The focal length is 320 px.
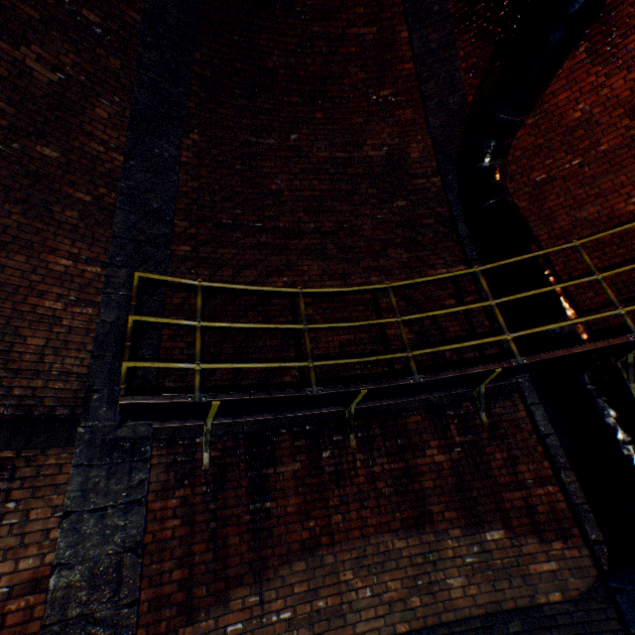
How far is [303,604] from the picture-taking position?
134 inches

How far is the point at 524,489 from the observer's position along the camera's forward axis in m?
4.01

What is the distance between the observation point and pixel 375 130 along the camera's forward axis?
17.9 ft

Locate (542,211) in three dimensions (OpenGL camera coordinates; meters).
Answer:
(3.59, 1.69, -5.07)

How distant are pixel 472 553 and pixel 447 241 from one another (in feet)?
14.4

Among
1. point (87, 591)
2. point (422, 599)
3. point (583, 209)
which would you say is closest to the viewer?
point (87, 591)

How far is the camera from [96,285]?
3.92 metres

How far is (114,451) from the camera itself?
10.7 feet

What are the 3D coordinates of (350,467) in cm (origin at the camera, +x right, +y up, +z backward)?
(43, -196, -414)

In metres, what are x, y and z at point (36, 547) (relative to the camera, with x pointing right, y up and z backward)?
(-2.49, -2.03, -2.81)

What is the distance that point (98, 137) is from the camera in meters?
4.18

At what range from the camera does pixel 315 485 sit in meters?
3.97

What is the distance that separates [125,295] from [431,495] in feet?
15.1

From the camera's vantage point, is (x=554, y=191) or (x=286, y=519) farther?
(x=554, y=191)

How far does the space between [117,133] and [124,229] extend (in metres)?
1.39

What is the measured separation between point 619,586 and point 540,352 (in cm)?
252

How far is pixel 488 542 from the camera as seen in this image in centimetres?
382

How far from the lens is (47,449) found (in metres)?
3.14

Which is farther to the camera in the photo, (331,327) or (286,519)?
(331,327)

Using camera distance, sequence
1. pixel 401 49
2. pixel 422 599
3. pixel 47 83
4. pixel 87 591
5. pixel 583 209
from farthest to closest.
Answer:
1. pixel 401 49
2. pixel 583 209
3. pixel 47 83
4. pixel 422 599
5. pixel 87 591

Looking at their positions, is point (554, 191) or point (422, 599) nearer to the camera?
point (422, 599)

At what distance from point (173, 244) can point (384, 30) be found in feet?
16.0

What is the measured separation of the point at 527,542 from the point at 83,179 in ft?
23.1
